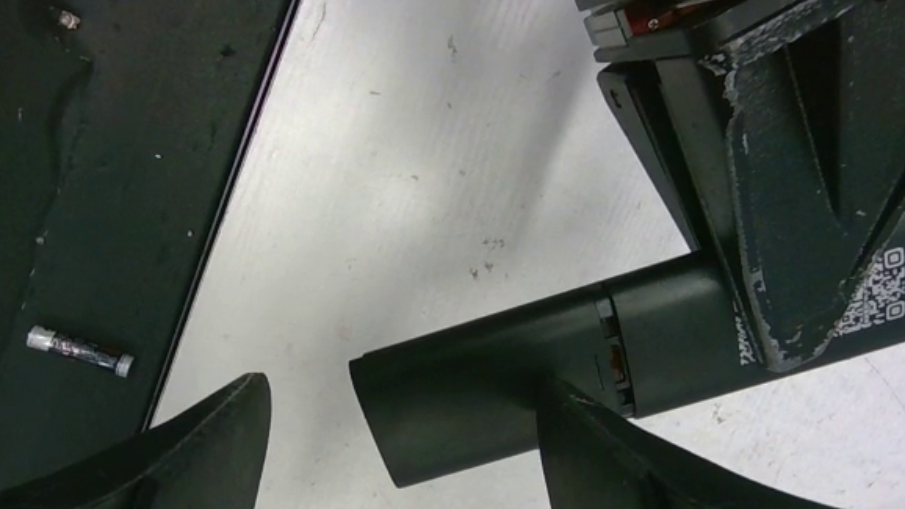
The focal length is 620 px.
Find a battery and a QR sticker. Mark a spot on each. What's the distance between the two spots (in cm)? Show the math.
Battery: at (43, 340), depth ≈ 26.4 cm
QR sticker: at (877, 303), depth ≈ 14.3 cm
Gap across the image ≈ 26.9 cm
Depth gap = 26.4 - 14.3 = 12.1 cm
Distance = √(gap across the image² + depth gap²) = √(26.9² + 12.1²) = 29.5 cm
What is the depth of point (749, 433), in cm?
32.4
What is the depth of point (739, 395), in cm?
31.9
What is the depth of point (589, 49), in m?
0.274
